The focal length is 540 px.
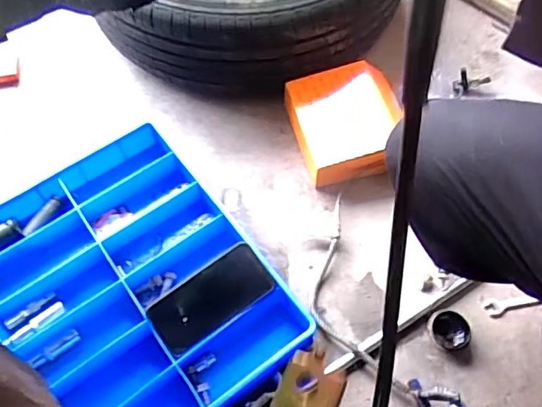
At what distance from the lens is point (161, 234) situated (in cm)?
81.8

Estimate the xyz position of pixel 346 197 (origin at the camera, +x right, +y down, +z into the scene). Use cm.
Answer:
(12.1, -0.9, 85.3)

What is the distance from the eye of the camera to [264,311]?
0.724 metres

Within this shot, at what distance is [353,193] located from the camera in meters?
0.864

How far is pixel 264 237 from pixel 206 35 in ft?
1.060

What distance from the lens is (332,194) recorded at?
875 millimetres

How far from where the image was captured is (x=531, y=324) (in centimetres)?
76.2

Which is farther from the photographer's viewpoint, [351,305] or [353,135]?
[353,135]

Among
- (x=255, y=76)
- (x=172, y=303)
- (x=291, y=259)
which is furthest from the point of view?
(x=255, y=76)

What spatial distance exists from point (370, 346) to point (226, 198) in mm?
321

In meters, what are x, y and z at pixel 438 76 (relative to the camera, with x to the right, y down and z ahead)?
(0.319, -0.242, 1.012)

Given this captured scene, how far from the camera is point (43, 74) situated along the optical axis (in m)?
0.997

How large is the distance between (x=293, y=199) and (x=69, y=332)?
15.10 inches

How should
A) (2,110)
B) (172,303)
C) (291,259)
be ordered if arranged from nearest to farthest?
(172,303), (291,259), (2,110)

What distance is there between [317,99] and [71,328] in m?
0.553

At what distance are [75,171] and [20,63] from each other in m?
0.268

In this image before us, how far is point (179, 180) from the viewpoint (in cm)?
86.2

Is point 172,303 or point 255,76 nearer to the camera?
point 172,303

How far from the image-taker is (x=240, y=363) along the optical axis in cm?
72.6

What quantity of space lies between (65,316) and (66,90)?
19.81 inches

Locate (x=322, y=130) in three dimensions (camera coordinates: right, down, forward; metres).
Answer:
(0.101, -0.143, 1.051)

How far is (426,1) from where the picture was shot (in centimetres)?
16.5

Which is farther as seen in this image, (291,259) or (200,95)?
(200,95)
